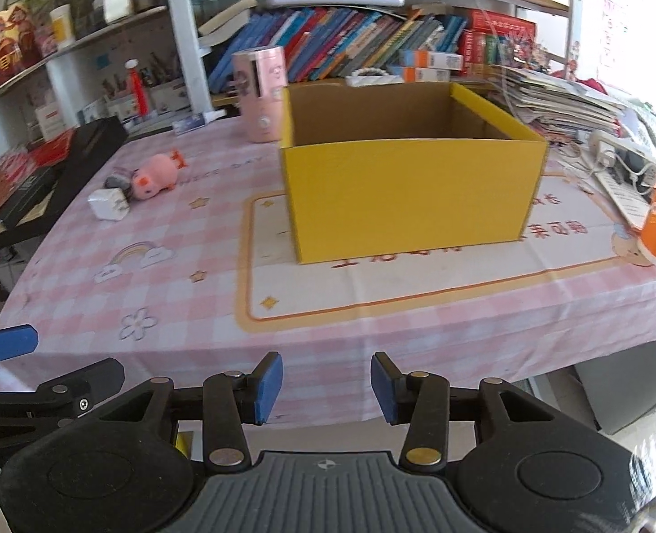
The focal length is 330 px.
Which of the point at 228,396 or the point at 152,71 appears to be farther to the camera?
the point at 152,71

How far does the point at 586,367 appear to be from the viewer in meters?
0.85

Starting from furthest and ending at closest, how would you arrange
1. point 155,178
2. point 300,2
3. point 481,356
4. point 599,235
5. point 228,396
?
point 300,2 > point 155,178 > point 599,235 > point 481,356 > point 228,396

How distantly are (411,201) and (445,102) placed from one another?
245mm

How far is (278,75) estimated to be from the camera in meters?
0.48

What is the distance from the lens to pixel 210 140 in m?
0.59

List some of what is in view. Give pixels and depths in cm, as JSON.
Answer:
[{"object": "open-topped yellow cardboard box", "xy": [409, 196], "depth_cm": 27.6}, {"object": "pink checked tablecloth", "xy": [166, 305], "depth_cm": 29.1}]

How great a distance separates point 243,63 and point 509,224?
44.8 centimetres

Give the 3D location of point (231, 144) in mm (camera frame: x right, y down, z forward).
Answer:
(-170, -218, 556)

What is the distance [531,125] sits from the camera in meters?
0.56

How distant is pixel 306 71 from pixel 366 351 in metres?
0.70

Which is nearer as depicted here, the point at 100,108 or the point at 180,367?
the point at 180,367

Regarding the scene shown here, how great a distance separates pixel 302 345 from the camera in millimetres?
260

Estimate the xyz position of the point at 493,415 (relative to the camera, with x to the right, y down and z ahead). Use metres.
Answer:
(0.039, 0.034, 0.066)

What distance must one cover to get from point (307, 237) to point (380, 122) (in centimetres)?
24.1

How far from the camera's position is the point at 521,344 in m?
0.30

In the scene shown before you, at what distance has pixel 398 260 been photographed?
316 mm

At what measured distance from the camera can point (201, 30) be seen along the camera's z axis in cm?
57.9
